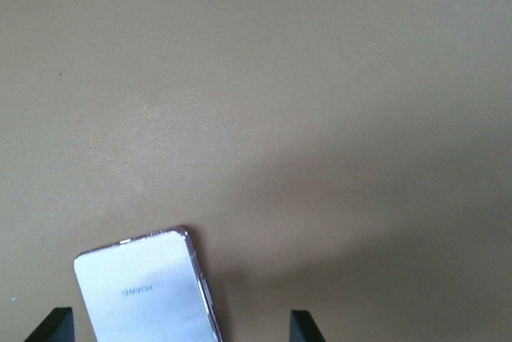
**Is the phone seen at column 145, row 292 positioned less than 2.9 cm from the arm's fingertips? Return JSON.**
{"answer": false}

